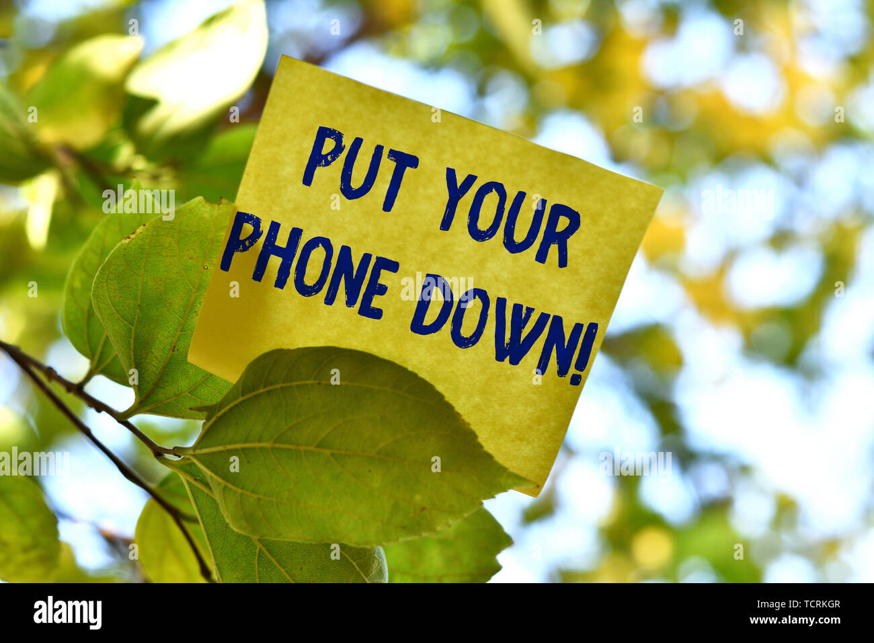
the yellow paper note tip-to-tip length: 7.9 centimetres
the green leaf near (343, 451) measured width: 3.5 centimetres
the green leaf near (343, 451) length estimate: 6.5 centimetres
